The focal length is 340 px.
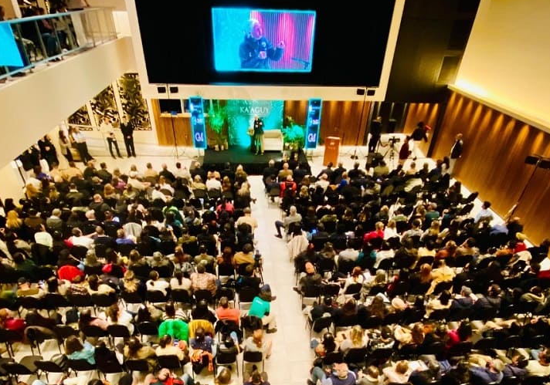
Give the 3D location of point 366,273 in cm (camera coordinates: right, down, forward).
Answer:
(197, 174, 727)

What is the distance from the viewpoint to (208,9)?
11339mm

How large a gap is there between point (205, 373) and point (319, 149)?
10.9 m

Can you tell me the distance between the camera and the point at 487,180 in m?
11.4

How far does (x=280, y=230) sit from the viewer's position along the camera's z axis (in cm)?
930

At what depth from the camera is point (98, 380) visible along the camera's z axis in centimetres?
443

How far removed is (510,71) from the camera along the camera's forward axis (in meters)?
10.7

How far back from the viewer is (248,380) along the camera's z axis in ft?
16.8

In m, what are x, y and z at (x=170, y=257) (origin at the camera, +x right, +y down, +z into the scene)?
(-2.43, 1.51, 7.97)

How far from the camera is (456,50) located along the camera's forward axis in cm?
1267

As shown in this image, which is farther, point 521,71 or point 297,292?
point 521,71

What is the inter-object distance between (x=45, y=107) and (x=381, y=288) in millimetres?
9010

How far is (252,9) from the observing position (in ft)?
37.5

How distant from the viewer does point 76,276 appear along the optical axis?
20.6 feet

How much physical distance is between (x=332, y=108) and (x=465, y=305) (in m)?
9.84

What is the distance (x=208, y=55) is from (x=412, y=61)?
752 cm

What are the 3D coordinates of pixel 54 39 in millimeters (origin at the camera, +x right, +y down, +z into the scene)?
(-5715, -3966, 9004)

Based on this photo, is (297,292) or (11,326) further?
(297,292)

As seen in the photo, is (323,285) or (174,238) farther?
(174,238)

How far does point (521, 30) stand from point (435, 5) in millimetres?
2891

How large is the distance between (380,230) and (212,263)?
3.92 meters

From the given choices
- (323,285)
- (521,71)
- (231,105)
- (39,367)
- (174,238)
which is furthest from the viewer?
(231,105)

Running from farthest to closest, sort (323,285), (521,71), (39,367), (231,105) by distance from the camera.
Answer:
1. (231,105)
2. (521,71)
3. (323,285)
4. (39,367)
